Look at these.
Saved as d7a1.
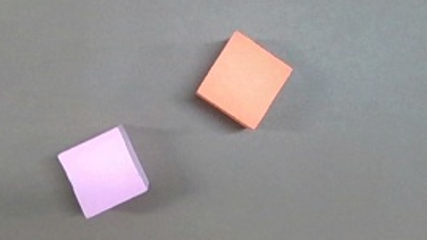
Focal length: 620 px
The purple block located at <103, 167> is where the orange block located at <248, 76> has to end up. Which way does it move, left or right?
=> left
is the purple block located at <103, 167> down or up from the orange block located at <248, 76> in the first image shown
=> down
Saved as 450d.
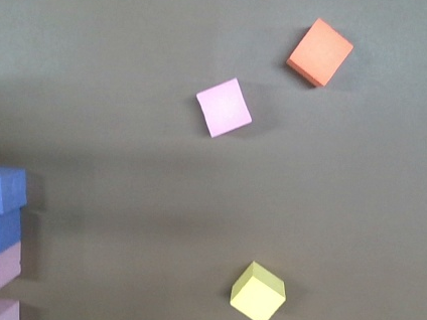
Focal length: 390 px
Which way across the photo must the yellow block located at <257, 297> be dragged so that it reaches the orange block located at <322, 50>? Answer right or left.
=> right
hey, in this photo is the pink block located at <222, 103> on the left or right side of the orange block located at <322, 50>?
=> left
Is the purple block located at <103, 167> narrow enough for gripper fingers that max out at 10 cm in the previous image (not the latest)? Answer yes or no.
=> yes
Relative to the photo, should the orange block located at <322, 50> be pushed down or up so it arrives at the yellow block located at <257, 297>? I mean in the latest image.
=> down
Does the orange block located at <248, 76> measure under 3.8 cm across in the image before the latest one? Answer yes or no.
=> no
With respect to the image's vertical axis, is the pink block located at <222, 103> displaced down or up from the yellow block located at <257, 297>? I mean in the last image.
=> up
